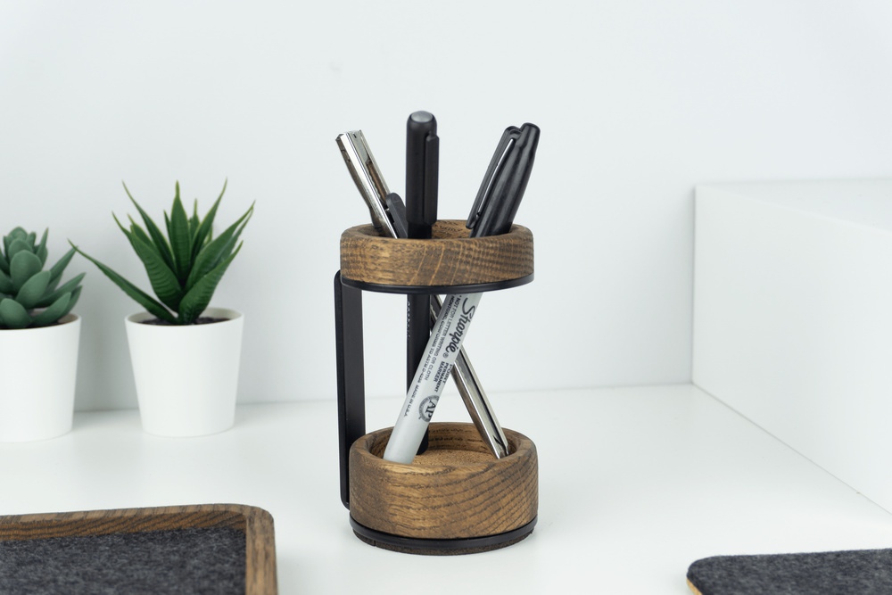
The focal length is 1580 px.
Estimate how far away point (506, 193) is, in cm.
58.1
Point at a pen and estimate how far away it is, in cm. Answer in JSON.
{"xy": [463, 306], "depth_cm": 59.7}
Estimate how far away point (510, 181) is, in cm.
57.9
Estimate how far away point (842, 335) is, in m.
0.690
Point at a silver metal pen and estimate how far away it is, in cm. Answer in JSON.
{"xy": [387, 227], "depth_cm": 59.9}
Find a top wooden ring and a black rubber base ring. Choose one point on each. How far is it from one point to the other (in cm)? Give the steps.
Top wooden ring: pixel (437, 259), depth: about 57.1 cm
Black rubber base ring: pixel (441, 543), depth: about 59.4 cm
Difference in the image plane: about 10.6 cm
Depth difference = 59.4 - 57.1 = 2.3 cm
Straight-line distance = sqrt(difference in the image plane^2 + depth difference^2) = sqrt(10.6^2 + 2.3^2) = 10.8 cm
